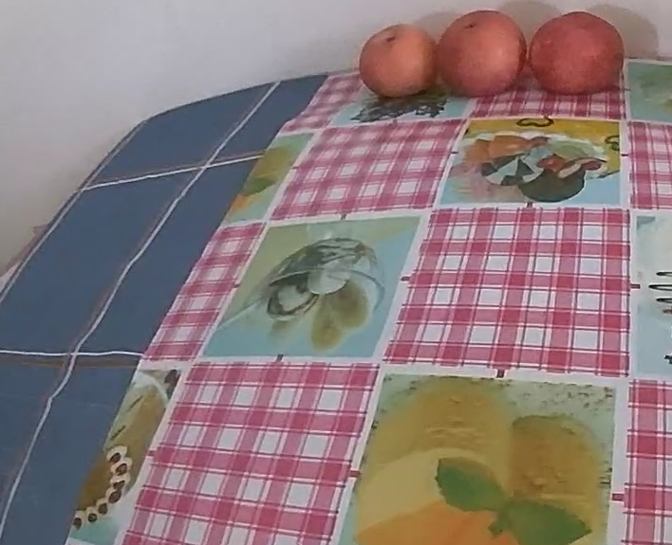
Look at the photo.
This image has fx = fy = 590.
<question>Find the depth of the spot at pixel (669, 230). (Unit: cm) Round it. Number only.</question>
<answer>30</answer>
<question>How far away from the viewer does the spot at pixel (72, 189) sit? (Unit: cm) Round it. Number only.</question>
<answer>88</answer>
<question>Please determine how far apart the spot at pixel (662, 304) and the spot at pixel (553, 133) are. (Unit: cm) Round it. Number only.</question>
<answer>18</answer>
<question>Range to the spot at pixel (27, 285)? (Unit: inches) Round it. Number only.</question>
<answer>21</answer>
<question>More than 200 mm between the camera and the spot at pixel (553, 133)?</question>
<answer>yep</answer>
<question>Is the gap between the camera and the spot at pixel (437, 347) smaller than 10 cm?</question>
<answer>nope</answer>
